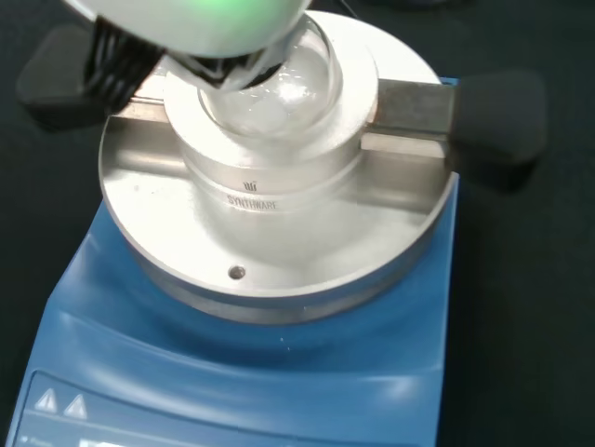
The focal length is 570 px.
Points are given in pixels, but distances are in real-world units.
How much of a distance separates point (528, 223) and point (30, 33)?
0.342 metres

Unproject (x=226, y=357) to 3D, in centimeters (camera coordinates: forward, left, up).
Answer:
(22.9, 3.0, -5.4)

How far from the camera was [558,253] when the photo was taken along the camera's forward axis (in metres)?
0.295

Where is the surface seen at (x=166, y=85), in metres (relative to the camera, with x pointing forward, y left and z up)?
(0.221, 0.052, 0.054)

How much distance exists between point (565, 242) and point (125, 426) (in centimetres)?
23.0

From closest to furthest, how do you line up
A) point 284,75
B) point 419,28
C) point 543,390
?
point 284,75, point 543,390, point 419,28

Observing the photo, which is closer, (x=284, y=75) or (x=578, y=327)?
(x=284, y=75)

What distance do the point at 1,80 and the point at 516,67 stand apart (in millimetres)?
327

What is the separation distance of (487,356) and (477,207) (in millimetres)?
82

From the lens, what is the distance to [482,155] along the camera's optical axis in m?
0.198

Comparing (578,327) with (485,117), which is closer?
(485,117)

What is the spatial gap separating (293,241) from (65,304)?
0.336 feet

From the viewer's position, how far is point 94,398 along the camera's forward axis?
22.6 cm

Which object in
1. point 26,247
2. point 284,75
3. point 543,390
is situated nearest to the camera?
point 284,75

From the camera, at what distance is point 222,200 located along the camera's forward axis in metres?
0.222

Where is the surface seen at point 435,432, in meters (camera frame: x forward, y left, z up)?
(0.210, -0.050, -0.076)

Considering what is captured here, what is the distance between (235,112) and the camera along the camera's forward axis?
20.0 cm

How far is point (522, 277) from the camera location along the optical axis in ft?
0.947

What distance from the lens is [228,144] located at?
20.5 cm

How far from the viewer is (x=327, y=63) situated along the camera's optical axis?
20.0 cm

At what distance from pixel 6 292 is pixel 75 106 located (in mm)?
135

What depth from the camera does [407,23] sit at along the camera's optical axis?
14.92 inches

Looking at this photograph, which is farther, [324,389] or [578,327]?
[578,327]
